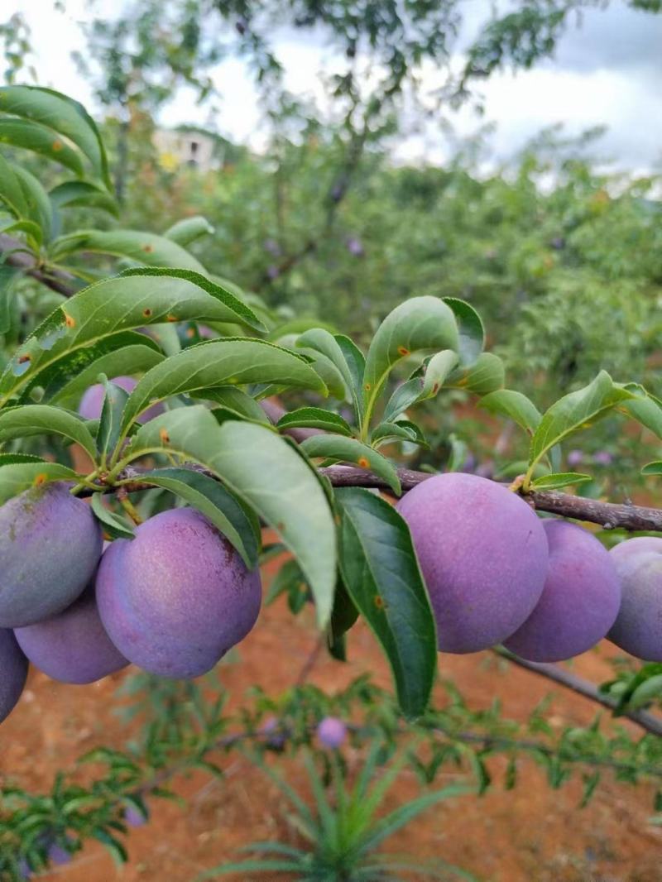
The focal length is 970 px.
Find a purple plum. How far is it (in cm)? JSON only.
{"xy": [477, 558], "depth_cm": 29.3}
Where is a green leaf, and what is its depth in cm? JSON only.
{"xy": [388, 591], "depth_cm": 26.8}
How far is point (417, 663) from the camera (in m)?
0.268
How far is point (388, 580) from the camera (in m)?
0.269
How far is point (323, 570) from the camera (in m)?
0.223
